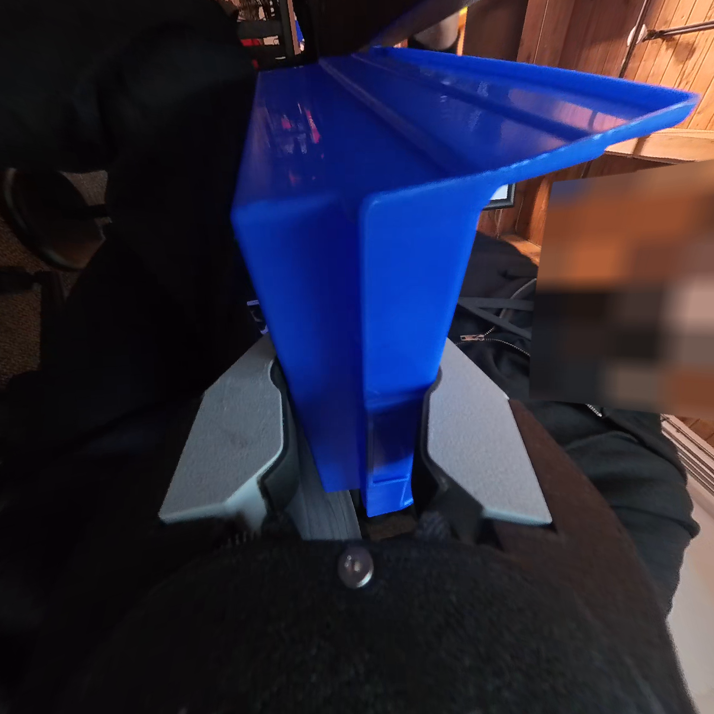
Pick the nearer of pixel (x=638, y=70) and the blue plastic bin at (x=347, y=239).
blue plastic bin at (x=347, y=239)
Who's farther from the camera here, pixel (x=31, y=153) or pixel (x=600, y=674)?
pixel (x=31, y=153)
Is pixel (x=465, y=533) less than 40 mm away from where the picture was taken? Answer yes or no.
No.
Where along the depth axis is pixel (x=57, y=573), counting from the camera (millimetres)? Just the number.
139
